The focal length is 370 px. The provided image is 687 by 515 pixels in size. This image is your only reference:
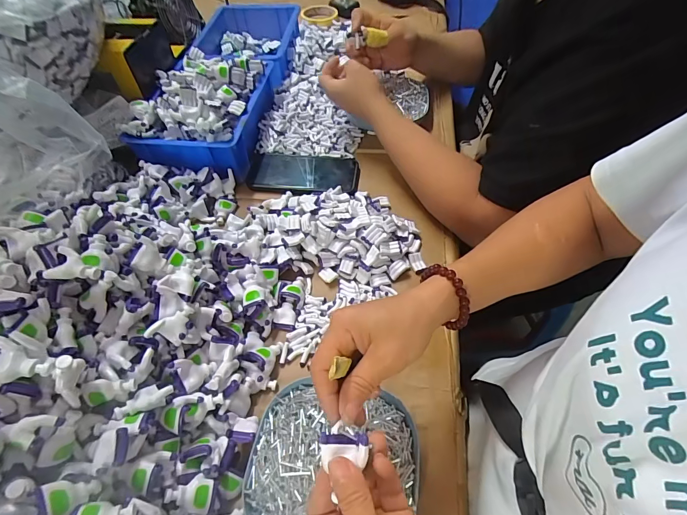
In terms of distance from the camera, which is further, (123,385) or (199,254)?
(199,254)

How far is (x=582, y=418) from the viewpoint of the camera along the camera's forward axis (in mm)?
198

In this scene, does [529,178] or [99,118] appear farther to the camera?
[99,118]

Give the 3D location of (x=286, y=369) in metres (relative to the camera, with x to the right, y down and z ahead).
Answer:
(-0.062, 0.122, 0.404)

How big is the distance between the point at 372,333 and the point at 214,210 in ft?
1.288

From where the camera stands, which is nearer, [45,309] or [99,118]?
[45,309]

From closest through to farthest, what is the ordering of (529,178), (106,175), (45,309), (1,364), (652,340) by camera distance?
(652,340), (1,364), (45,309), (529,178), (106,175)

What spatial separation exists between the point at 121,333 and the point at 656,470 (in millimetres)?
386

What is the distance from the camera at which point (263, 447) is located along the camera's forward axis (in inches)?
12.89

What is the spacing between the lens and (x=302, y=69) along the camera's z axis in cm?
78.2

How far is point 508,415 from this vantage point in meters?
0.309

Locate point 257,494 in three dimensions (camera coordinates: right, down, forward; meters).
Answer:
(-0.071, 0.196, 0.307)

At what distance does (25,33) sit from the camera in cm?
45.5

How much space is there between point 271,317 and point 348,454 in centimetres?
21.4

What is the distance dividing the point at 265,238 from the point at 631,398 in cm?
39.0

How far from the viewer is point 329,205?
50.0 cm

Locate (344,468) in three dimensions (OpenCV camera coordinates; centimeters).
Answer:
(0.1, 12.9, 22.7)

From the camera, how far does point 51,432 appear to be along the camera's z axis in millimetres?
272

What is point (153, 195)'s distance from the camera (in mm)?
545

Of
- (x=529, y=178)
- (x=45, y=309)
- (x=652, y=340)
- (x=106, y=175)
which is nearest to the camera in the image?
(x=652, y=340)

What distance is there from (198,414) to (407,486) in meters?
0.193

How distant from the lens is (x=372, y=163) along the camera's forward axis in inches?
23.99

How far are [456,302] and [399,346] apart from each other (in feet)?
0.211
